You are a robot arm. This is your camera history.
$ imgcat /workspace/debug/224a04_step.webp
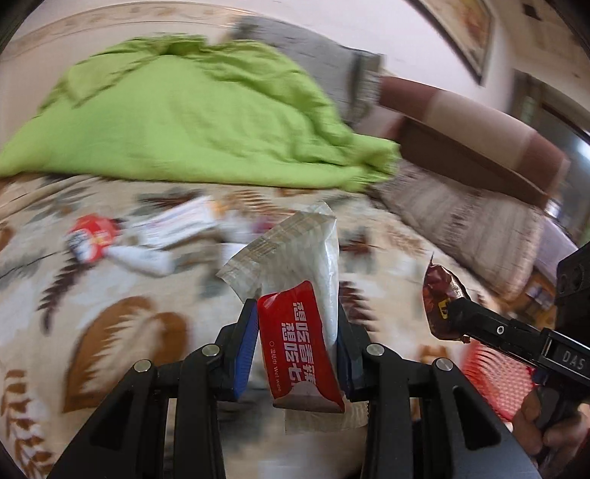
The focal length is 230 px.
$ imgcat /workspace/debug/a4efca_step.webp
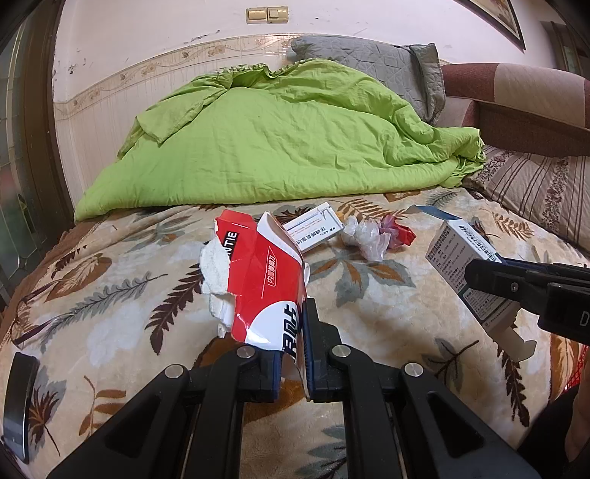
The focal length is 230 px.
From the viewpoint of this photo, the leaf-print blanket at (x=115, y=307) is 23.0 cm away.
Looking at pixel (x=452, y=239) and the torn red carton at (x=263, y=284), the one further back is pixel (x=452, y=239).
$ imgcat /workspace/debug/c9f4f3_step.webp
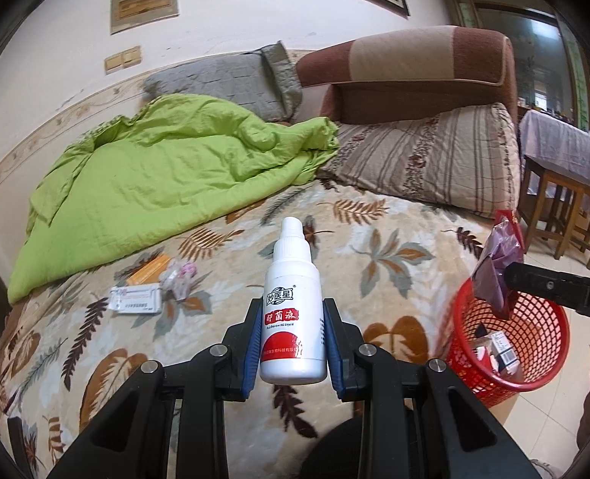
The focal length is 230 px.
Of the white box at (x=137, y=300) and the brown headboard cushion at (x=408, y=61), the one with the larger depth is the brown headboard cushion.
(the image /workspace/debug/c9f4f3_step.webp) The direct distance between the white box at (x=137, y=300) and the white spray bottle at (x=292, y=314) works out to 37.0 cm.
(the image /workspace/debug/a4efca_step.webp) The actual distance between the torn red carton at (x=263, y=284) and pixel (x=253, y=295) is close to 0.8 cm.
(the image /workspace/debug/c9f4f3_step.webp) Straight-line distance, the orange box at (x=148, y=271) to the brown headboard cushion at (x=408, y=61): 90.9 cm.
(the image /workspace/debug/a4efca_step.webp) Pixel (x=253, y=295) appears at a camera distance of 9.2 cm.
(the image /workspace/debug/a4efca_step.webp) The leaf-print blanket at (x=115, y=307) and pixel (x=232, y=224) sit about 25.0 cm from each other.
